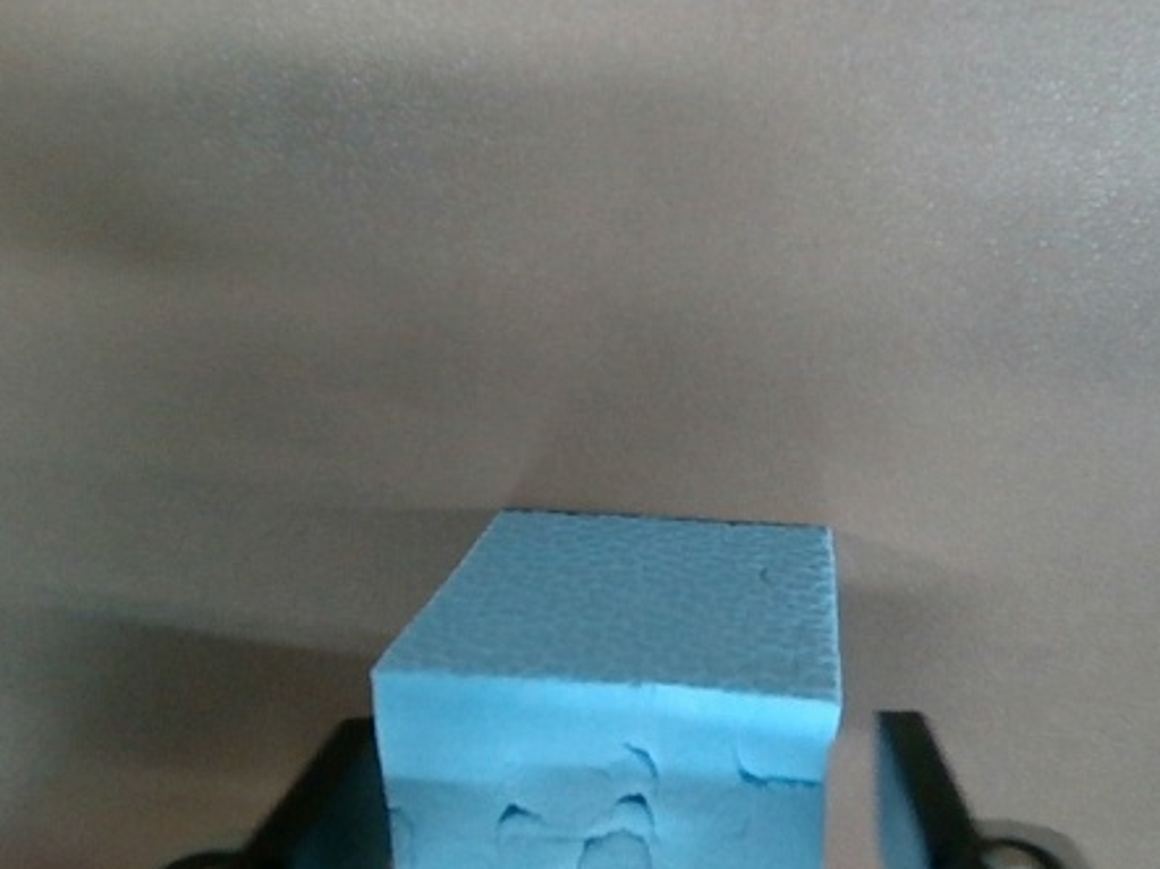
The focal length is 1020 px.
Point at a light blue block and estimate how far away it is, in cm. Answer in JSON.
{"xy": [608, 702], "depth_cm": 12.3}
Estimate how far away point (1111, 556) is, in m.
0.174
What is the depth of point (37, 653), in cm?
19.8
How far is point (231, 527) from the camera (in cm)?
18.8
